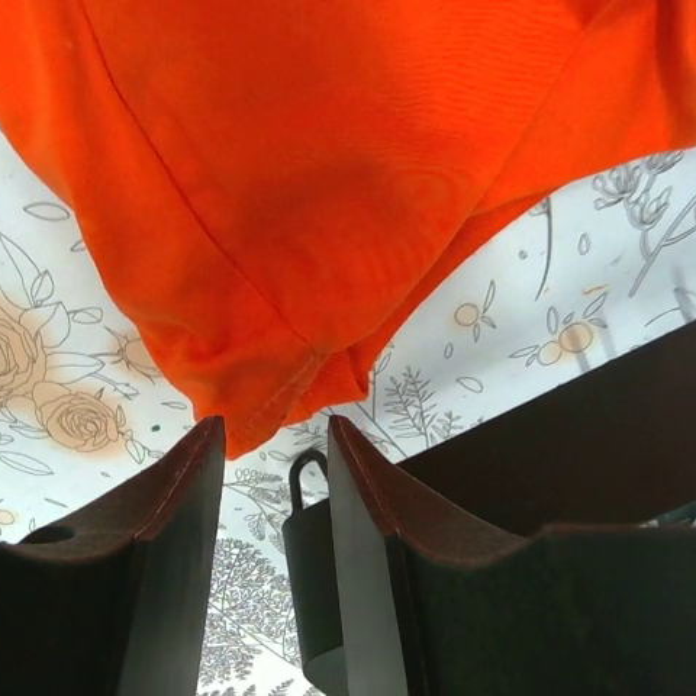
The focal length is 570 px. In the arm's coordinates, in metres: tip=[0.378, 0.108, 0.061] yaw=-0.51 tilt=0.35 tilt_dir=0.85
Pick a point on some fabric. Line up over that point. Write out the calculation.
Fabric: pixel (295, 174)
Going straight down, the gripper lands at: (269, 374)
Gap right in the picture ≈ 0.009 m
Gap up in the picture ≈ 0.056 m
Picture right, in the arm's axes = (cos(yaw), sin(yaw)) = (cos(-0.51), sin(-0.51)) = (0.873, -0.488)
Picture up, in the arm's axes = (-sin(yaw), cos(yaw)) = (0.488, 0.873)
Move = gap right × picture right + gap up × picture up = 0.009 × (0.873, -0.488) + 0.056 × (0.488, 0.873) = (0.035, 0.044) m
Goal = tip + move = (0.378, 0.108) + (0.035, 0.044) = (0.413, 0.152) m
Distance to move = √(0.035² + 0.044²) = 0.056 m
Lined up before the move (within 0.02 m)? 0.056 ≥ 0.02, so no
